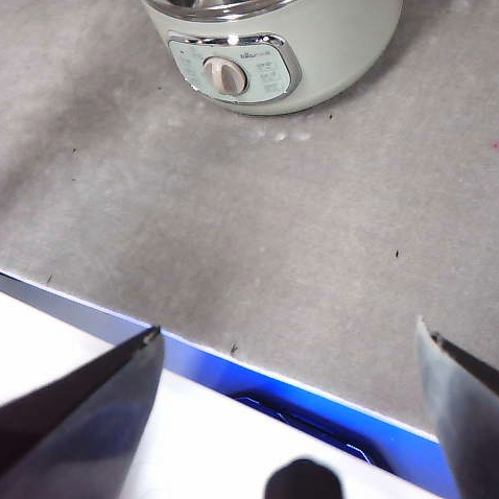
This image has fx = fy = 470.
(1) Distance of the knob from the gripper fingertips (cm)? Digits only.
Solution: 33.6
